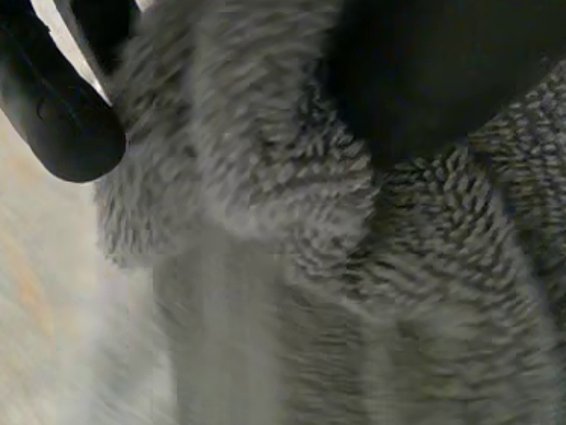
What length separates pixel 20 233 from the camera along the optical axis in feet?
1.94

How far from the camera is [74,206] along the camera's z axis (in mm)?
597

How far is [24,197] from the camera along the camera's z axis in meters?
0.60

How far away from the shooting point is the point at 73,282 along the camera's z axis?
0.57m

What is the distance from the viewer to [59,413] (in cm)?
53.9

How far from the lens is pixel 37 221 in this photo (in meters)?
0.59
